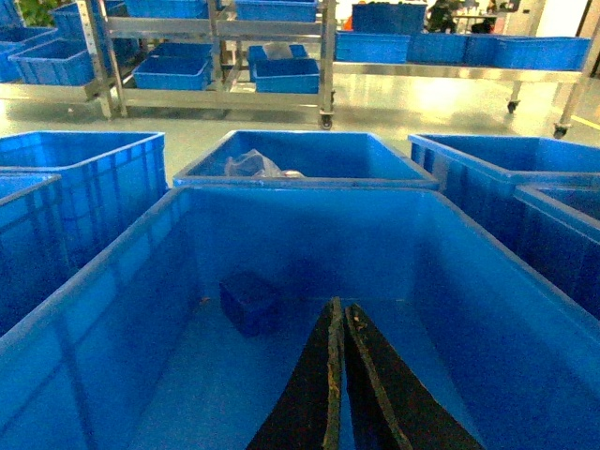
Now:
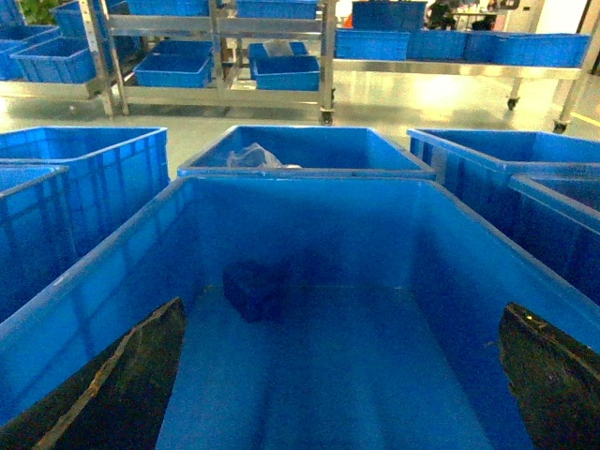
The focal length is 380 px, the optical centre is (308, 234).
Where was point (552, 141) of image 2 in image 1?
[555, 147]
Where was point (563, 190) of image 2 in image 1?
[570, 201]
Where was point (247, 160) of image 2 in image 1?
[245, 167]
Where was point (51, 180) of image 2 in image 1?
[42, 190]
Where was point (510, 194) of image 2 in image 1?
[515, 205]
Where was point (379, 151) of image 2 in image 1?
[380, 158]
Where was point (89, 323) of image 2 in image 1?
[75, 351]
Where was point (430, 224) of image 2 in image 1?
[433, 237]
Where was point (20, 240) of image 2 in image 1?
[8, 253]
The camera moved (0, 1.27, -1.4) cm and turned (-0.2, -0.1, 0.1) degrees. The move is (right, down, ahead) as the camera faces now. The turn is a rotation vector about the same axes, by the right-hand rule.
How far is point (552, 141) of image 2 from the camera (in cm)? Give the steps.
Match in image 1: (555, 147)
Lens distortion: small
With the camera's turn undone = (555, 147) rotated by (0.2, 0.1, -0.1) degrees = (556, 145)
Parallax in x = 556 - 552 = 4 px, too small to triangulate
Estimated depth: about 89.0 cm
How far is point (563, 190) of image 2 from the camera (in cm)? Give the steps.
Match in image 1: (570, 201)
Lens distortion: small
With the camera's turn undone = (570, 201) rotated by (0.2, 0.1, -0.1) degrees = (571, 199)
Parallax in y = 199 - 190 = 9 px, too small to triangulate
Estimated depth: about 50.0 cm
